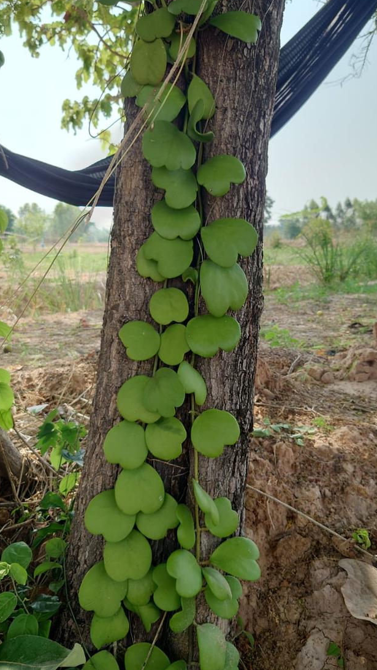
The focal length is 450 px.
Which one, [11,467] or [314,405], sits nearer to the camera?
[11,467]

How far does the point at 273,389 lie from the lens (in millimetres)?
1644

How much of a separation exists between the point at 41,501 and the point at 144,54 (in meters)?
0.83

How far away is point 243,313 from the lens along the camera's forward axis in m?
0.73

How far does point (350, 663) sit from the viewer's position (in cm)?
82

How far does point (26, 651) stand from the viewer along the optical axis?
61cm

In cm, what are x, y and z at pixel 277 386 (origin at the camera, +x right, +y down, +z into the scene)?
(33, 19, 166)

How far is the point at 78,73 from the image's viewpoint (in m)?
2.12

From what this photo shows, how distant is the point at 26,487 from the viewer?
1.10 meters

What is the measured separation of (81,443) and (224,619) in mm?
663

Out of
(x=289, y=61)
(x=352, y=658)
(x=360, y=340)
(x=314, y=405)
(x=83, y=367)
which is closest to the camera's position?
(x=352, y=658)

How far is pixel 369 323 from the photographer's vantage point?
272 centimetres

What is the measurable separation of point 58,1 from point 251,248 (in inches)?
73.5

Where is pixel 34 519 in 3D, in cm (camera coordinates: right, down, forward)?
(-35, 42, 99)

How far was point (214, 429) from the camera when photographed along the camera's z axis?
0.65 m

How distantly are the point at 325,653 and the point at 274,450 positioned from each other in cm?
47

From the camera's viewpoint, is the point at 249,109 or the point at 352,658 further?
the point at 352,658

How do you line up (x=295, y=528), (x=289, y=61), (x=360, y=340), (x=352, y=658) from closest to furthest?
1. (x=352, y=658)
2. (x=295, y=528)
3. (x=289, y=61)
4. (x=360, y=340)

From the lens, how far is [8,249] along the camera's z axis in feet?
15.7

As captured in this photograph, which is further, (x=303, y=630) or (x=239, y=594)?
(x=303, y=630)

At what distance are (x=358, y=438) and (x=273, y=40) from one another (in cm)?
100

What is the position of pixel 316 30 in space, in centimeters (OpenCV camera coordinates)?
(37, -88, 132)

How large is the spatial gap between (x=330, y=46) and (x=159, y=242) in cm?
110
